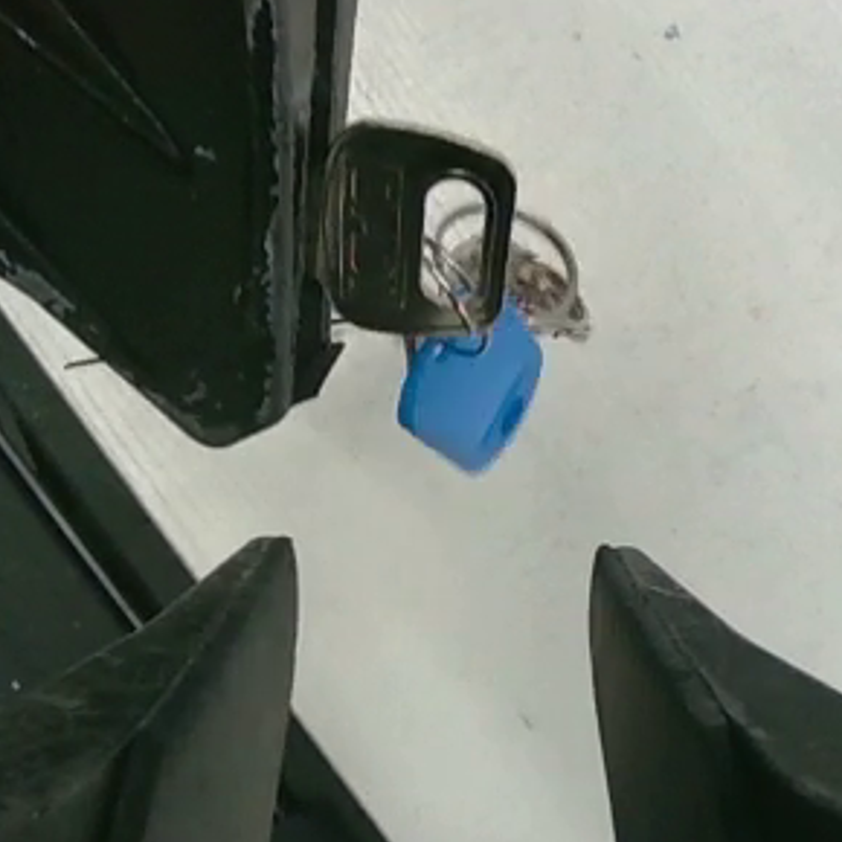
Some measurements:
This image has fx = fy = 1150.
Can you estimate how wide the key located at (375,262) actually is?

19 millimetres

